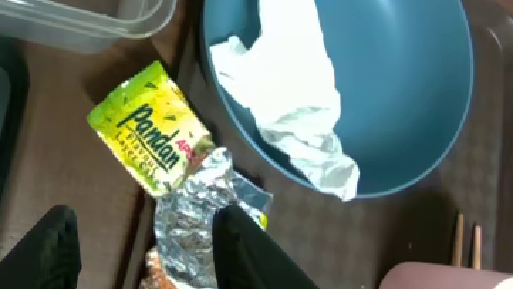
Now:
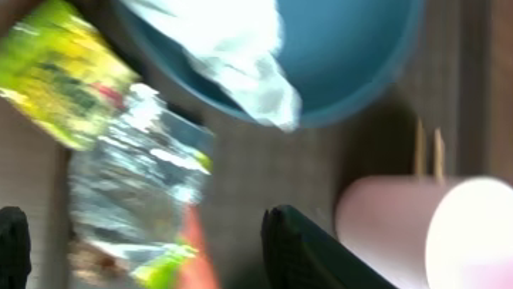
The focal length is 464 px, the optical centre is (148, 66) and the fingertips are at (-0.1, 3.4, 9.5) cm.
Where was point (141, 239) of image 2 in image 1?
[207, 285]
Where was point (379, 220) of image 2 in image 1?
out of view
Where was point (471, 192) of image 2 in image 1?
out of view
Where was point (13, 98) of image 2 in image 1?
[112, 145]
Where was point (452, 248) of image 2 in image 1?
out of view
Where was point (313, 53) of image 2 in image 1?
[369, 134]
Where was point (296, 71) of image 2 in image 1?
[353, 148]
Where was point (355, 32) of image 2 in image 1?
[408, 119]
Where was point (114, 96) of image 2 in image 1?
[195, 154]
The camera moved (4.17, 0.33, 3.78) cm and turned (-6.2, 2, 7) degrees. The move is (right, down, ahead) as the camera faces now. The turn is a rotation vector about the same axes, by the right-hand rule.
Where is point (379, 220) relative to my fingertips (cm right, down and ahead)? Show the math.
In image 1: out of view, so can't triangulate
Depth by eye ≈ 26.5 cm
Right of the camera = (x − centre x) × depth / focal length = (379 − 148) × 26.5 / 464 = 13.2 cm
Down from the camera = (y − centre y) × depth / focal length = (220 − 66) × 26.5 / 464 = 8.8 cm
From the fingertips = (right, down, depth) − fingertips = (13.2, 8.8, 26.5) − (-0.1, 3.4, 9.5) = (13.3, 5.4, 17.0) cm
Between the fingers? no
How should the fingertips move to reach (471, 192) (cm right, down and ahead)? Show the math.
In image 1: out of view, so can't triangulate
Depth by eye ≈ 24.0 cm
Right of the camera ≈ 16.9 cm
Down from the camera ≈ 6.6 cm
From the fingertips = (right, down, depth) − fingertips = (16.9, 6.6, 24.0) − (-0.1, 3.4, 9.5) = (17.0, 3.2, 14.5) cm
Between the fingers? no
